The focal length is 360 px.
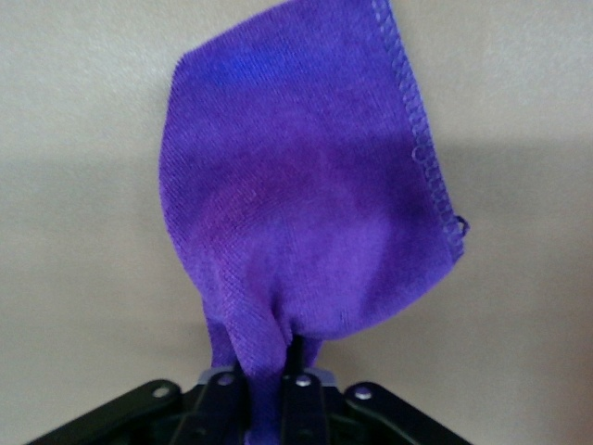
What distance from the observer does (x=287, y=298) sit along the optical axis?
0.452ft

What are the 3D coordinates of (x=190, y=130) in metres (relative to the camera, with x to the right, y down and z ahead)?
(-0.040, -0.035, 0.133)

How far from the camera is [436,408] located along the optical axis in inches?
6.82

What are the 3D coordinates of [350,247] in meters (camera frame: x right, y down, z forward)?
(0.020, 0.009, 0.141)

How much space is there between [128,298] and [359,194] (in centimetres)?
11.3

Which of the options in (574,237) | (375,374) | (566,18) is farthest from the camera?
(375,374)

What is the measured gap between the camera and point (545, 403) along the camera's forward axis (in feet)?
0.559

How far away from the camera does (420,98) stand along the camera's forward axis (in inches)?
5.12

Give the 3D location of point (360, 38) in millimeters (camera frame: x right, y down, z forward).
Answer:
(22, -65, 125)

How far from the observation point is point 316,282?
140 mm

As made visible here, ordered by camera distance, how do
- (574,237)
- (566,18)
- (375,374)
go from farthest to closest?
1. (375,374)
2. (574,237)
3. (566,18)

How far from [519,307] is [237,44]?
0.159 meters

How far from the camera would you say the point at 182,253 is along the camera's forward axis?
0.141m

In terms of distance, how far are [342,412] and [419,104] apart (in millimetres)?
108

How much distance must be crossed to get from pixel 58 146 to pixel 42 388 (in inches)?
4.85

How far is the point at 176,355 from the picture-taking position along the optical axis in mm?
169

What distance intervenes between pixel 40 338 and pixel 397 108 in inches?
7.53

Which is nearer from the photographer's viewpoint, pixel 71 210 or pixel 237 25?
pixel 237 25

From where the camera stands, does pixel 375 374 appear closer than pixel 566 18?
No

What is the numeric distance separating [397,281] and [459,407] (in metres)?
0.081

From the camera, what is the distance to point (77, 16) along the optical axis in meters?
0.130

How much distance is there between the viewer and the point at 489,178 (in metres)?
0.142
